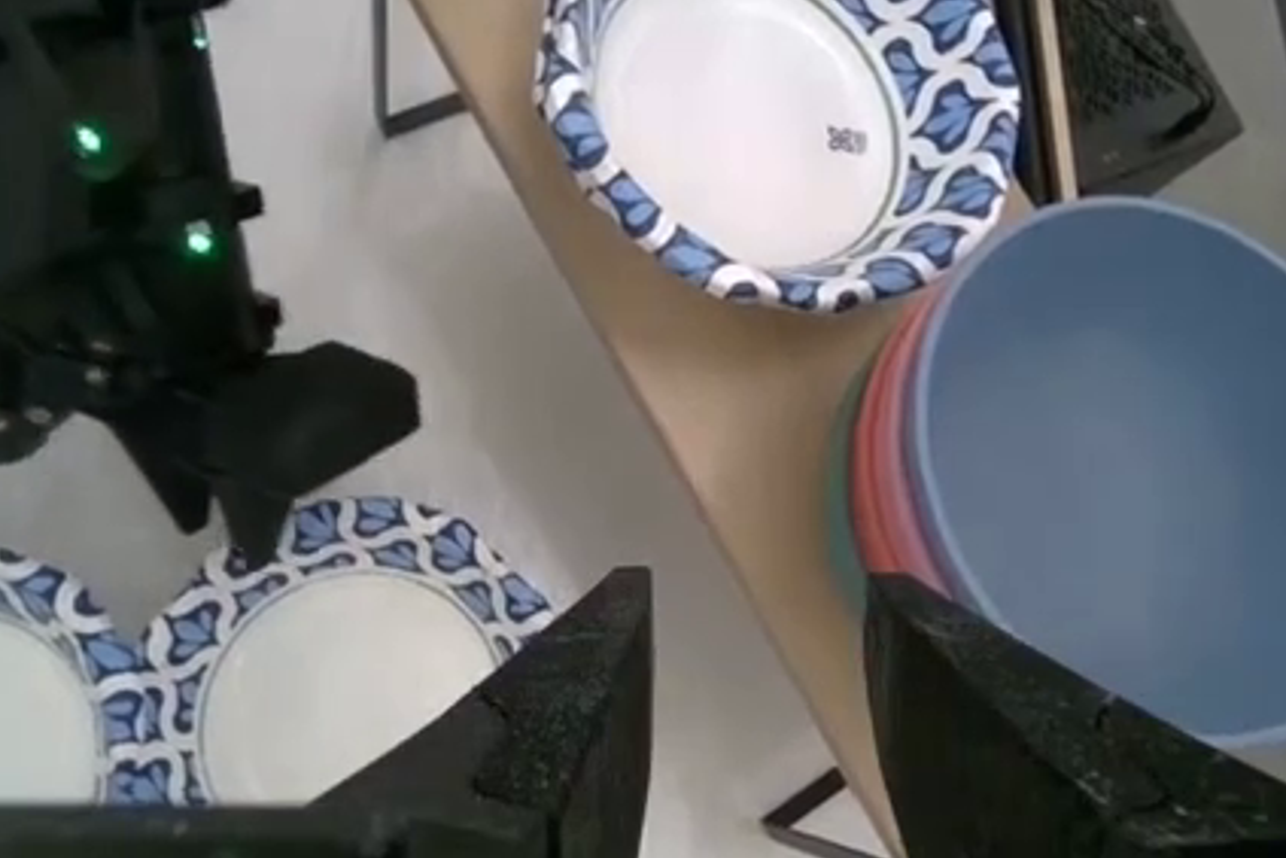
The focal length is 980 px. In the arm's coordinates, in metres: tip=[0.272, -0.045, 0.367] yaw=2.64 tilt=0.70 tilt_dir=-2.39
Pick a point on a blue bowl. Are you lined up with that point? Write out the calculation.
Blue bowl: pixel (1168, 500)
Spot straight below the gripper: (496, 712)
Offset right in the picture ≈ 0.186 m
Offset up in the picture ≈ 0.059 m
Picture right, in the arm's axes = (cos(yaw), sin(yaw)) = (cos(2.64), sin(2.64)) = (-0.877, 0.481)
Picture up, in the arm's axes = (-sin(yaw), cos(yaw)) = (-0.481, -0.877)
Move = offset right × picture right + offset up × picture up = 0.186 × (-0.877, 0.481) + 0.059 × (-0.481, -0.877) = (-0.192, 0.038) m
Target = tip + move = (0.272, -0.045) + (-0.192, 0.038) = (0.080, -0.007) m
Length of the move = √((-0.192)² + 0.038²) = 0.196 m
Lined up (within 0.02 m)? 0.196 ≥ 0.02, so no
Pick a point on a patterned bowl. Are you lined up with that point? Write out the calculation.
Patterned bowl: pixel (776, 83)
Spot straight below the gripper: (496, 712)
Offset right in the picture ≈ 0.082 m
Offset up in the picture ≈ 0.235 m
Picture right, in the arm's axes = (cos(yaw), sin(yaw)) = (cos(2.64), sin(2.64)) = (-0.877, 0.481)
Picture up, in the arm's axes = (-sin(yaw), cos(yaw)) = (-0.481, -0.877)
Move = offset right × picture right + offset up × picture up = 0.082 × (-0.877, 0.481) + 0.235 × (-0.481, -0.877) = (-0.185, -0.167) m
Target = tip + move = (0.272, -0.045) + (-0.185, -0.167) = (0.087, -0.212) m
Length of the move = √((-0.185)² + (-0.167)²) = 0.249 m
Lined up (within 0.02 m)? 0.249 ≥ 0.02, so no
